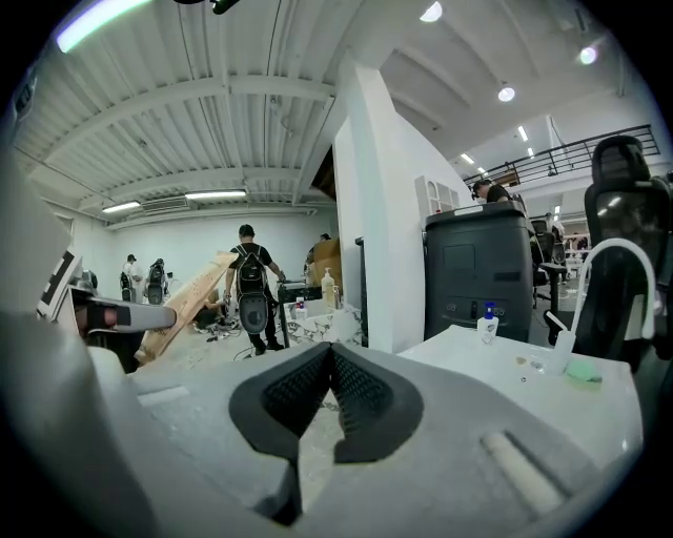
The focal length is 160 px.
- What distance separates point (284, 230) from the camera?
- 3.803 m, roughly.
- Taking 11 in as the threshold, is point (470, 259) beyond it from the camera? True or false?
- True.
